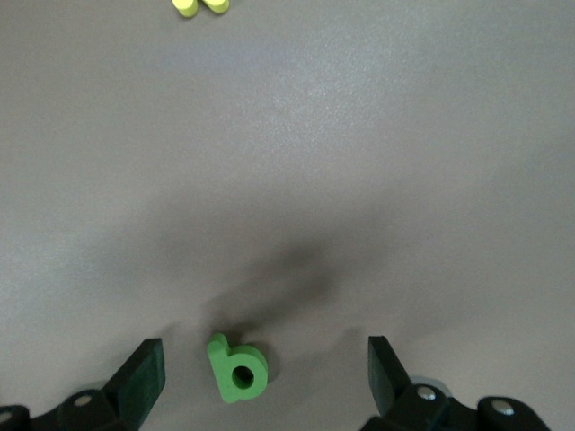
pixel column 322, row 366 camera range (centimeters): 16.9
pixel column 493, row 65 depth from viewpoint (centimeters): 14.9
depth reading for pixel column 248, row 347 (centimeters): 16.5
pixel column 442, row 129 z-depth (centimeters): 15.3
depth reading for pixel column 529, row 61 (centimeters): 14.9
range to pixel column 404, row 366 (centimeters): 16.8
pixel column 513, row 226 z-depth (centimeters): 15.9
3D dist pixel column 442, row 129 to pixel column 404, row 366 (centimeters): 11.3
